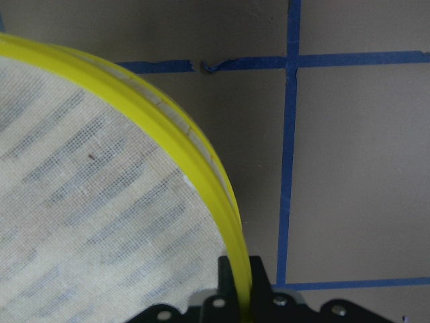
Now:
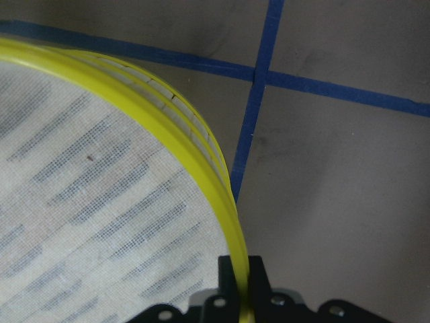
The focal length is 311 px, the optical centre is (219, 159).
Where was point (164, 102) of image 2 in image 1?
moved
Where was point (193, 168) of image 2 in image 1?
moved
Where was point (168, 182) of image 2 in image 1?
moved
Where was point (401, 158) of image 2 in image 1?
hidden
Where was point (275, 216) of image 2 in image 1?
hidden
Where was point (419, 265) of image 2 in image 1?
hidden
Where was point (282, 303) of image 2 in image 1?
on the gripper
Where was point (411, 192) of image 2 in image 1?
hidden
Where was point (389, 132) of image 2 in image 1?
hidden
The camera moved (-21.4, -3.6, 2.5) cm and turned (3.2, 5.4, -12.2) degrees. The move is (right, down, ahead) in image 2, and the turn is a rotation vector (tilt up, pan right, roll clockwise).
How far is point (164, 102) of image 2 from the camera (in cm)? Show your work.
In image 1: it moved, so can't triangulate
Depth ≈ 12.9 cm
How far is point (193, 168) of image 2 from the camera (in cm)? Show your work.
In image 1: it moved, so can't triangulate
Depth ≈ 11.5 cm
